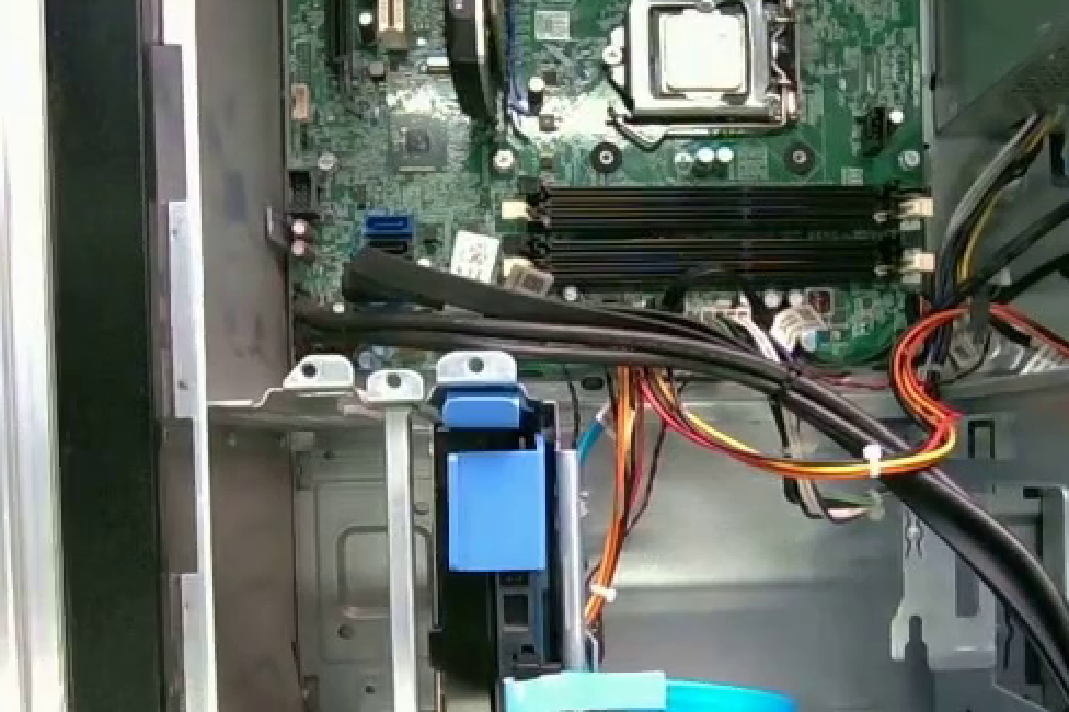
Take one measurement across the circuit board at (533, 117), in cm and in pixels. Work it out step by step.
Physical span ≈ 24.3 cm
Endpoints: (289, 121), (920, 111)
Apparent span = √((920 - 289)² + (121 - 111)²) = 631 px
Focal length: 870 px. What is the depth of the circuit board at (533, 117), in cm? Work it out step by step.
Depth = focal length × physical span / apparent span = 870 × 24.3 / 631 = 33.5 cm
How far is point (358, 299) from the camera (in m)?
0.305
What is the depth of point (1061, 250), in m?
0.348
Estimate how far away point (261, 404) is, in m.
0.189
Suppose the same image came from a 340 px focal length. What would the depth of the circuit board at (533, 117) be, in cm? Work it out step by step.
Depth = focal length × physical span / apparent span = 340 × 24.3 / 631 = 13.1 cm
